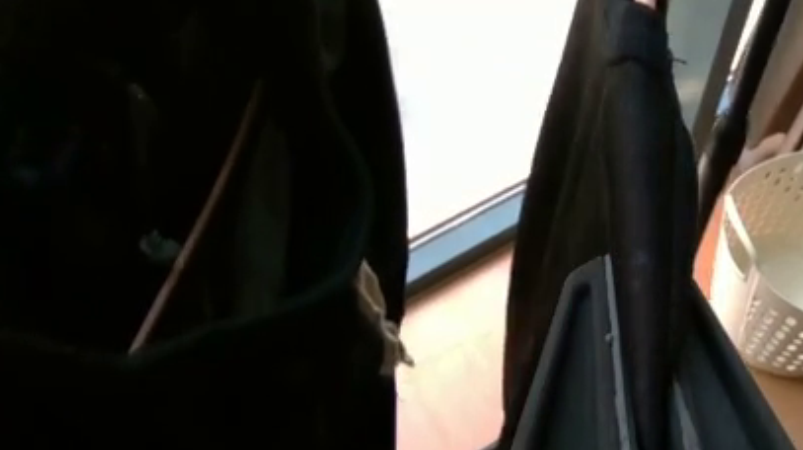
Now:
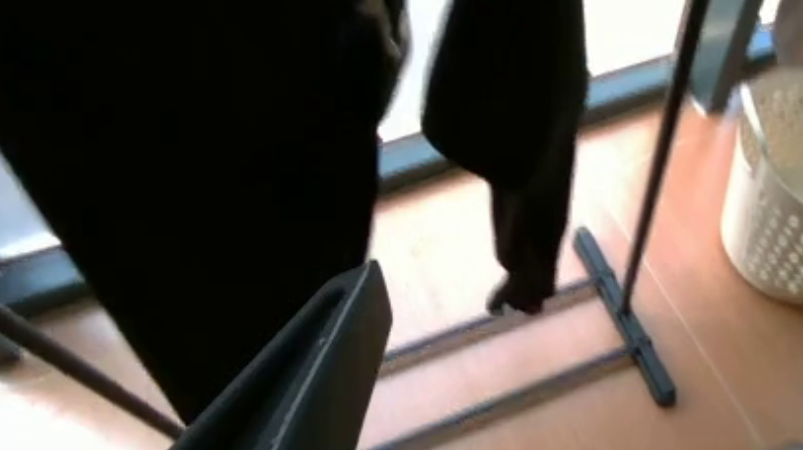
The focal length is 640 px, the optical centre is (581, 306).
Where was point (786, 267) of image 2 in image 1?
[784, 354]
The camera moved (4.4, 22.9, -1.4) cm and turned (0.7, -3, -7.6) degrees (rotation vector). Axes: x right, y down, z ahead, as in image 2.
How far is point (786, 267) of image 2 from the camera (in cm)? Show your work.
Same point in image 1: (784, 354)
Lens distortion: small
With the camera's turn undone = (784, 354) rotated by (-0.7, 3, 7.6) degrees = (813, 392)
Parallax in y = 392 - 267 = 125 px
Pixels from centre = 392 - 306 = 86 px
Depth = (focal length · move down - pixels from centre · move ahead) / parallax = (640 · 22.9 - 86 · (-1.4)) / 125 = (14656 - (-120.4)) / 125 = 14776.4 / 125 = 118.2 cm
